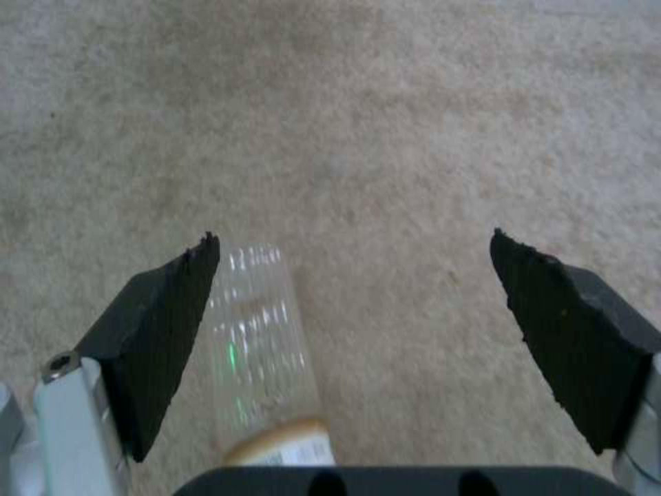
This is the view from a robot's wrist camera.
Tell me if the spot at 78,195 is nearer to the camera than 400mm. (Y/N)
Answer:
Y
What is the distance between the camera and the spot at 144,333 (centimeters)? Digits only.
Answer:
7.9
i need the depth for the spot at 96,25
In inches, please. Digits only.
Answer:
13.0
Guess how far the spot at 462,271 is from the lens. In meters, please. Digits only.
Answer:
0.251
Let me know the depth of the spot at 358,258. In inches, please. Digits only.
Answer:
9.8
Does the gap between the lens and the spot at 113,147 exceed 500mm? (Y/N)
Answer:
N
